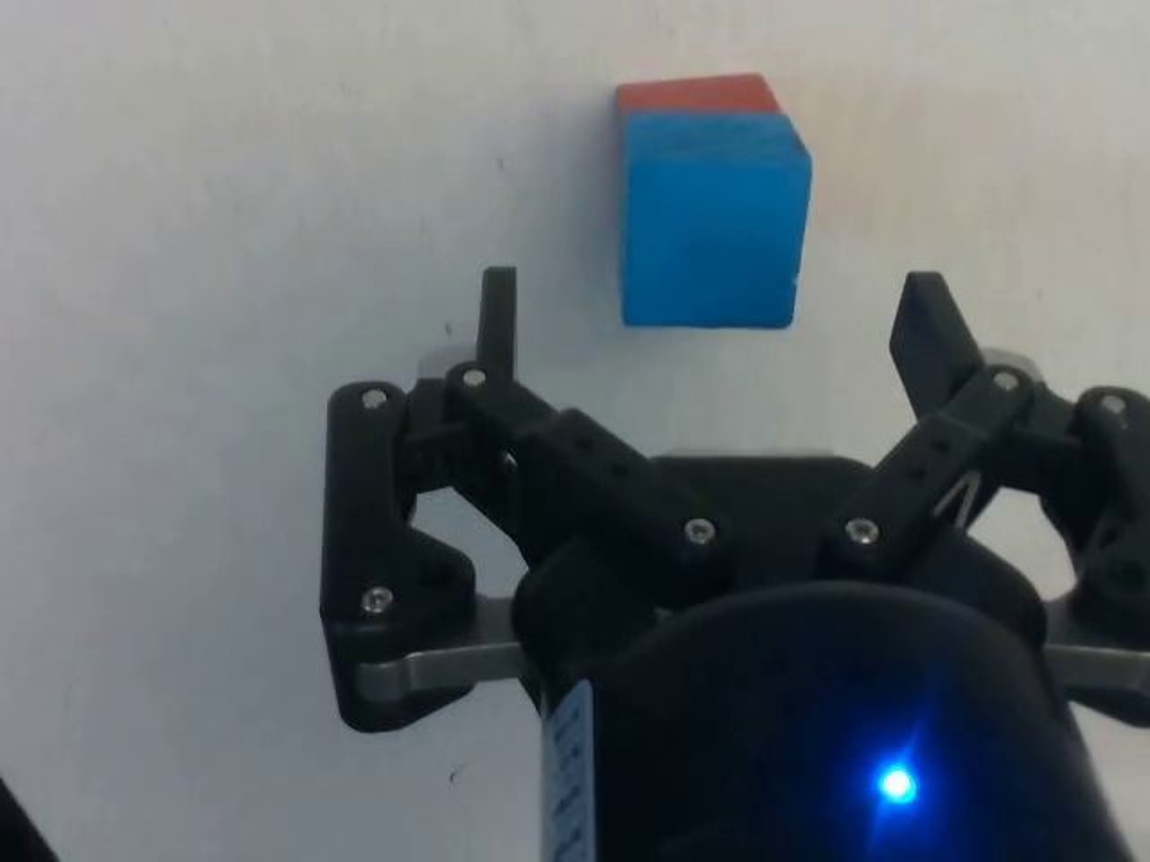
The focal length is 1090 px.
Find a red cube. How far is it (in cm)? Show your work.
Location: (698, 94)
Edges: (617, 94), (773, 94)
Size in the image = 773 − 617 = 156 px
Actual size ≈ 5.1 cm
Depth = focal length × actual size / size in the image = 1090 × 5.1 / 156 = 35.6 cm
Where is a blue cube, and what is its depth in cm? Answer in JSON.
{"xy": [712, 219], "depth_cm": 29.3}
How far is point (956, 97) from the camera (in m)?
0.376
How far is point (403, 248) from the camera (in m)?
0.406
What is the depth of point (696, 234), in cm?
29.5
